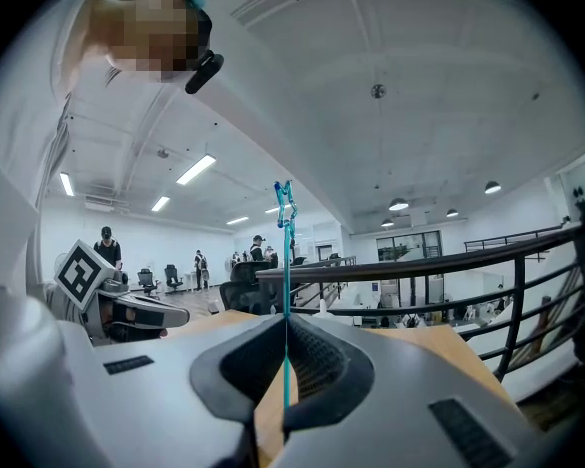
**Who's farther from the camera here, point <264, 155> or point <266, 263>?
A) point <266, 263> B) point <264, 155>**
B

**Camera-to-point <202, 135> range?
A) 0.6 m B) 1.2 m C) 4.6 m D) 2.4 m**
D

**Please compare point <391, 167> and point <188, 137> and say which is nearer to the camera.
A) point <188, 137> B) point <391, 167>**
A

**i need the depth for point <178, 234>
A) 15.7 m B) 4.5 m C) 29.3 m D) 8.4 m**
B

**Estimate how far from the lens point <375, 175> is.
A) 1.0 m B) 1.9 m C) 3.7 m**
C

